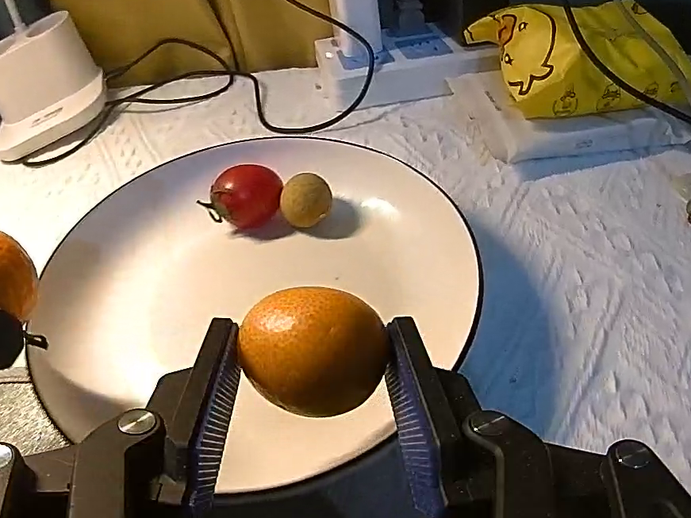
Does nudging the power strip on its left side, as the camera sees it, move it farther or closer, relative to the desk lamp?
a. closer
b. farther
b
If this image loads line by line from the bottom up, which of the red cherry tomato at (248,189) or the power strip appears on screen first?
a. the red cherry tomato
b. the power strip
a
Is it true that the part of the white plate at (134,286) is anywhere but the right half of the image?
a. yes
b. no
a
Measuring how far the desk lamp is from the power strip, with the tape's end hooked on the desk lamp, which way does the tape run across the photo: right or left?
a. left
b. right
b
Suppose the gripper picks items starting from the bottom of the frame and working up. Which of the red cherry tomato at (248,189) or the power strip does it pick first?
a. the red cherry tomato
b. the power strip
a
